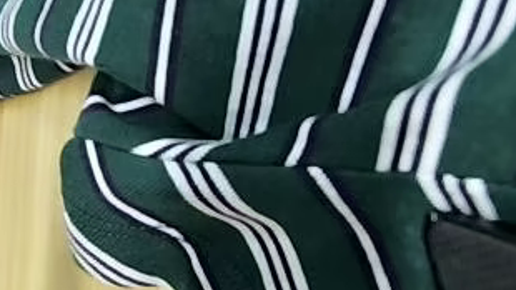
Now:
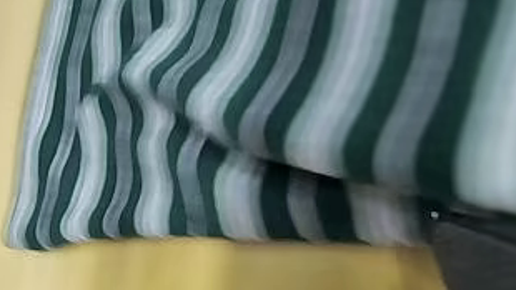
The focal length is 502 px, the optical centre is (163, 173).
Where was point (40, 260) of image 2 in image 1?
out of view
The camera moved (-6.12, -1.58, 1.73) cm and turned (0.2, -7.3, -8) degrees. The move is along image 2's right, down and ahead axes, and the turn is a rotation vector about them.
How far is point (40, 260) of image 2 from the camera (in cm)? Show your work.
Match in image 1: out of view, so can't triangulate
Depth by eye ≈ 20.5 cm
